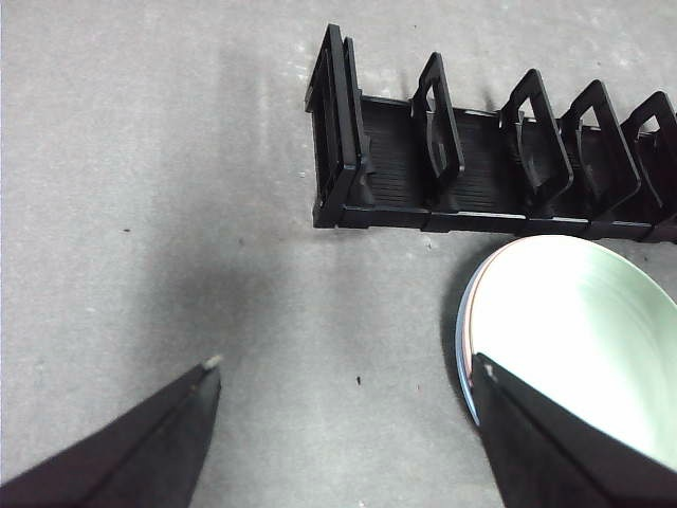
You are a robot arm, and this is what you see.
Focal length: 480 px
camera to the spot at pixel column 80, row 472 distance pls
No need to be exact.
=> 0.07 metres
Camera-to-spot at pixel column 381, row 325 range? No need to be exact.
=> 0.34 metres
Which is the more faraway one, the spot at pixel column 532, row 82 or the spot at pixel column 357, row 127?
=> the spot at pixel column 532, row 82
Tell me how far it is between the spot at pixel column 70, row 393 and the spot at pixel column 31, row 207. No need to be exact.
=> 0.12 metres
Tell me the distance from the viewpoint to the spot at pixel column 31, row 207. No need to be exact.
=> 0.30 metres
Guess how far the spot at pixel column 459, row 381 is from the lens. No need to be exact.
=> 0.34 metres
